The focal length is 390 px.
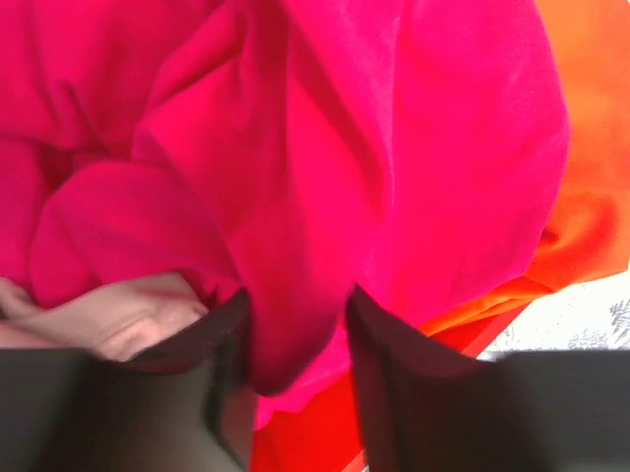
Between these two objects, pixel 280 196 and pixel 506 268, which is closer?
pixel 280 196

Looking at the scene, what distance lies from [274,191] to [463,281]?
0.369 ft

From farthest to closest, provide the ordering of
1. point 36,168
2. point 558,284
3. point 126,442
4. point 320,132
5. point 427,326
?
point 427,326 > point 558,284 > point 36,168 > point 320,132 > point 126,442

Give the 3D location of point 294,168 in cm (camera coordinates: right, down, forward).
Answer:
(-0.4, -2.1, 11.5)

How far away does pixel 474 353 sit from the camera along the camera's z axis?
212mm

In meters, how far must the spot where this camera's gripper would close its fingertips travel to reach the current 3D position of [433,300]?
0.08

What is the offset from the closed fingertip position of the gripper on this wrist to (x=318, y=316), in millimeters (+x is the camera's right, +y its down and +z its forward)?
(5, 6, -29)

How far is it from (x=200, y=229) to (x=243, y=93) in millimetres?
51

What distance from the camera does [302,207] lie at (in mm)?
116

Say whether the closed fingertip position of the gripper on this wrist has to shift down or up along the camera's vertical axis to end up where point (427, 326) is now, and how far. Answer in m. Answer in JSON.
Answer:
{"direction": "down", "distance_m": 0.029}

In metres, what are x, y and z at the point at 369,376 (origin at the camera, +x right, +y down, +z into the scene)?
(0.014, 0.031, 0.086)

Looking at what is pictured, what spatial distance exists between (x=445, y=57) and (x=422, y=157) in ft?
0.13

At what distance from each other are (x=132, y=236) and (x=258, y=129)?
0.200ft

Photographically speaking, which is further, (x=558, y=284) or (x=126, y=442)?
(x=558, y=284)

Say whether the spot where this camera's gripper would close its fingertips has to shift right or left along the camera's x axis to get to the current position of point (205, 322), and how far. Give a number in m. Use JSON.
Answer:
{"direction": "left", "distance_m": 0.024}

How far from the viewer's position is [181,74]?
12.8 centimetres

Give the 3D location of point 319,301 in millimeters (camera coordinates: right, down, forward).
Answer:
(4, 19, 119)

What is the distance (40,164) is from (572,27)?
0.21m

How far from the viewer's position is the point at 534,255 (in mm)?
172

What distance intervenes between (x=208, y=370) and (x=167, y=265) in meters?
0.09

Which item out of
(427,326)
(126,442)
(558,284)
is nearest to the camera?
(126,442)

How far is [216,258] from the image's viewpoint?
143mm

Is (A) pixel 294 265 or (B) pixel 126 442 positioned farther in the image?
(A) pixel 294 265

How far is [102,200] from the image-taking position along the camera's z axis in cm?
13.8

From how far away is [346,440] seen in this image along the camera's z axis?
211 millimetres

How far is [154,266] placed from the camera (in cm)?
14.9

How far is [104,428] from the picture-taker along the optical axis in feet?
0.13
